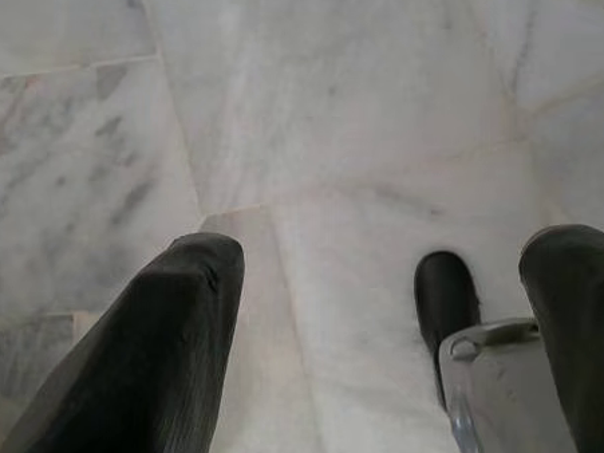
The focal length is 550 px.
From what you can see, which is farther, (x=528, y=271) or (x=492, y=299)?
(x=492, y=299)

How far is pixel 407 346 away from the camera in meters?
0.631

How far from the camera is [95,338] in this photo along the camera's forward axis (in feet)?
0.220

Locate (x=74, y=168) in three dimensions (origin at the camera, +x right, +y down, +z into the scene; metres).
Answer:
(-0.288, -0.074, 0.708)

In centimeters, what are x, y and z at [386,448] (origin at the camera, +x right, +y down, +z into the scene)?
(10.0, 26.4, 63.5)

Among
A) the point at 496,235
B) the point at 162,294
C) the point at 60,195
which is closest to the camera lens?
the point at 162,294

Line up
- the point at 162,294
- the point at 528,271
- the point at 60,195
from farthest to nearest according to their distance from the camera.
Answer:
1. the point at 60,195
2. the point at 528,271
3. the point at 162,294

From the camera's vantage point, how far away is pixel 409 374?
2.068 feet

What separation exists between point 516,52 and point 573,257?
1.978 feet

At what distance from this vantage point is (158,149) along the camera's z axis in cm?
68.6

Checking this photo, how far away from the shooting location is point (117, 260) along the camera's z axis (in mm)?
697

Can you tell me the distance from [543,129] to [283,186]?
12.35 inches

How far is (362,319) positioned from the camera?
0.641m

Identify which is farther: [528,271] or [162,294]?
[528,271]

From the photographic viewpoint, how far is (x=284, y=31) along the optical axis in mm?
660

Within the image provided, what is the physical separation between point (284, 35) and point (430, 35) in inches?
6.94

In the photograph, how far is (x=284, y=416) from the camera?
2.158ft

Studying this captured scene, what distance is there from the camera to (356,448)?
0.641 metres

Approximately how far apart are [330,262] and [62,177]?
1.178ft

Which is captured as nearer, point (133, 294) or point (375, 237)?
point (133, 294)

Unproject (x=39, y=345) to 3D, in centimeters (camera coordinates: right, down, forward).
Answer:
(-33.5, 15.2, 71.7)

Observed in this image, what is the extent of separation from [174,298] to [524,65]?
633mm

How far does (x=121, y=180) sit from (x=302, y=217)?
0.234 metres
